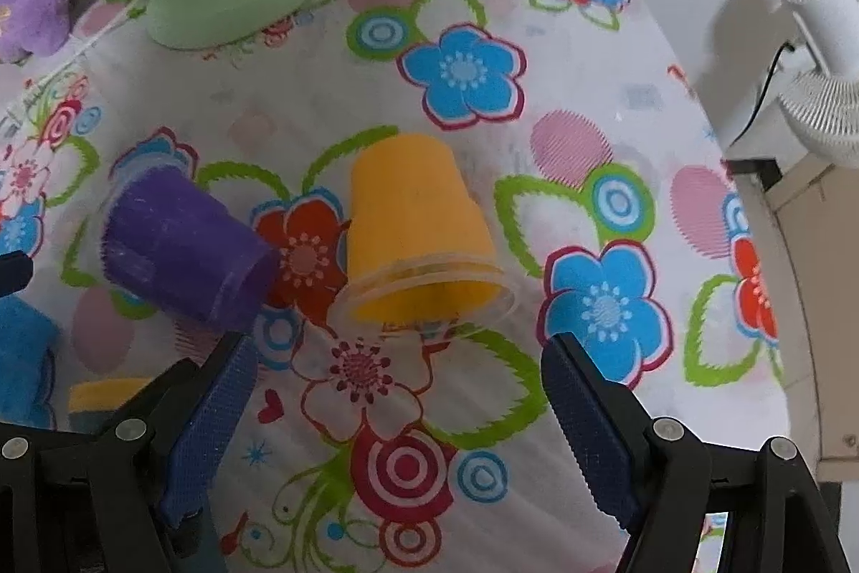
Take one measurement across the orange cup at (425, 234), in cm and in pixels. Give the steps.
Real size ≈ 9.3 cm
Edges: (425, 135), (425, 328)
Apparent size = 328 - 135 = 193 px
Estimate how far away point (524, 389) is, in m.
0.197
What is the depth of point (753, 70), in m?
0.590
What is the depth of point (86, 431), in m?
0.144
